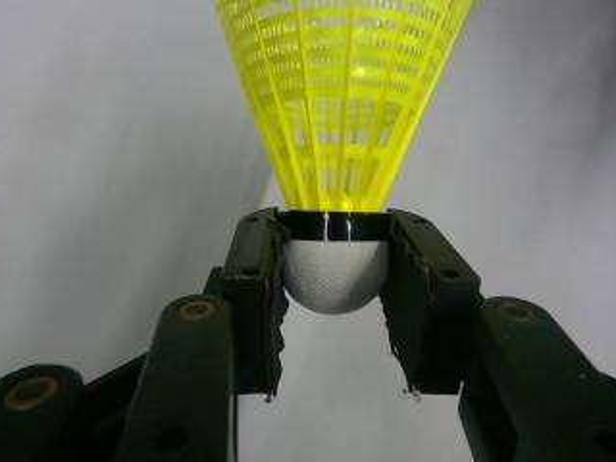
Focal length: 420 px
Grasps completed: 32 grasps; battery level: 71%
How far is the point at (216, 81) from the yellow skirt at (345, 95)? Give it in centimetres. Roughly 12.8 cm.
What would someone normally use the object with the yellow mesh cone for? Playing badminton
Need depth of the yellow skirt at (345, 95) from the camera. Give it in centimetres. Roughly 7.1 cm.
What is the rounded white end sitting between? Two black gripper jaws
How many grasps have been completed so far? So far, 32 grasps have been completed.
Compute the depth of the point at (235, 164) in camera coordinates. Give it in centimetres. Roughly 17.8 cm.
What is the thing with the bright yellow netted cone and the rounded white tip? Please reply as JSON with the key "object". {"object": "shuttlecock"}
